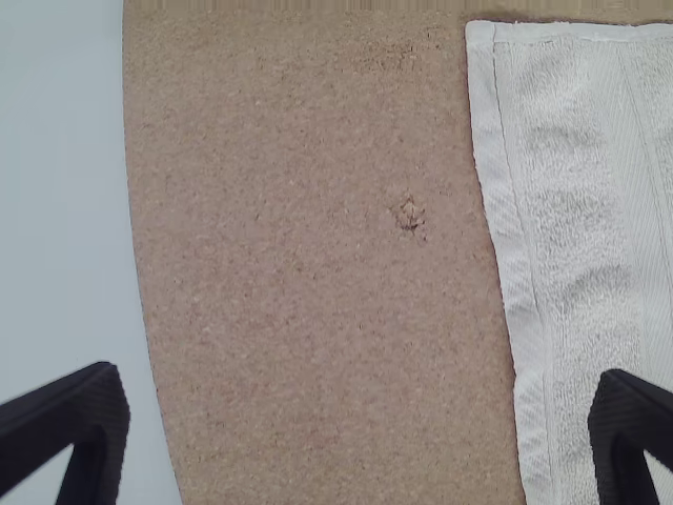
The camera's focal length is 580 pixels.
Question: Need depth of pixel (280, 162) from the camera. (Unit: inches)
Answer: 9.4 inches

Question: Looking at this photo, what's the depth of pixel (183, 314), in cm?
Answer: 23.7 centimetres

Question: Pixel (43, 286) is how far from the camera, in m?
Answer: 0.240 metres

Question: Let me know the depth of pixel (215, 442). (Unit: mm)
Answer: 232 millimetres

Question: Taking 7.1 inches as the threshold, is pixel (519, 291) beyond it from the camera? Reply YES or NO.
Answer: YES

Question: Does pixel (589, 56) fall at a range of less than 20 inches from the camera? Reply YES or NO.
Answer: YES

